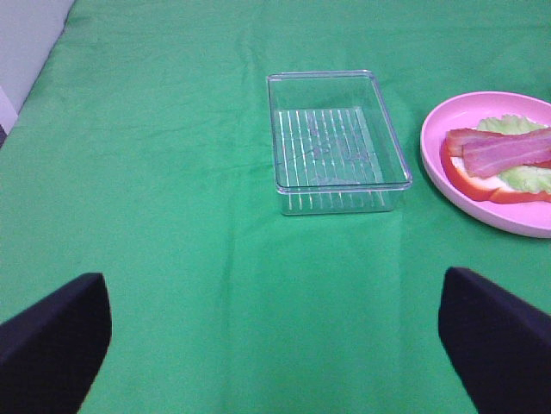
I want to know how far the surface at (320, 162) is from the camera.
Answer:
It's roughly 0.494 m from the lens.
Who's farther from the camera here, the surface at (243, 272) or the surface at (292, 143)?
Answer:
The surface at (292, 143) lies farther out.
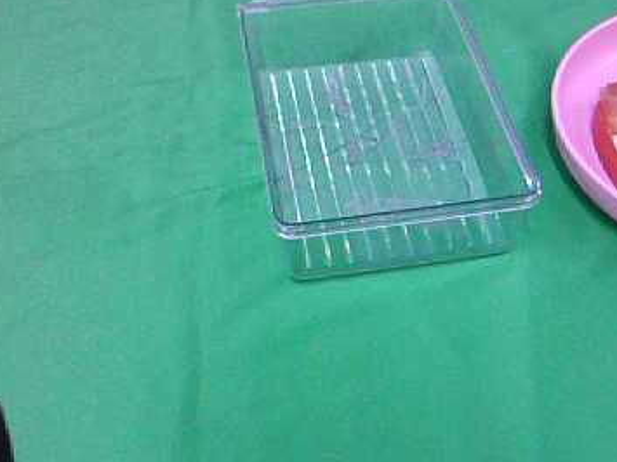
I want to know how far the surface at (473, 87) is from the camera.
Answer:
It's roughly 0.494 m from the lens.
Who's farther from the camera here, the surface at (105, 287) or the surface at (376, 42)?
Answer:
The surface at (376, 42) lies farther out.
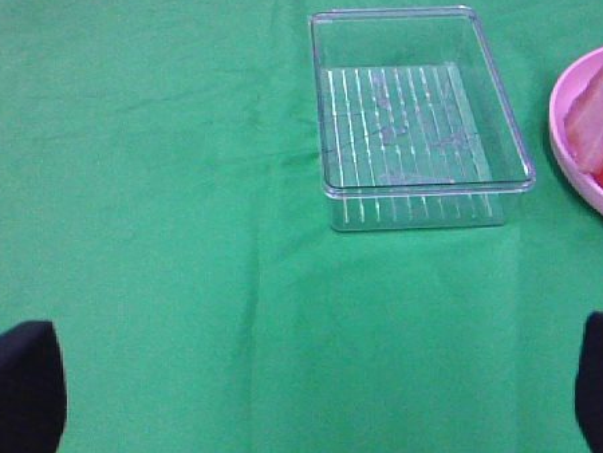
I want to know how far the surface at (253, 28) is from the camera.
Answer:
It's roughly 0.584 m from the lens.
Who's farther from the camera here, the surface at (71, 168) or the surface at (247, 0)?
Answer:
The surface at (247, 0) lies farther out.
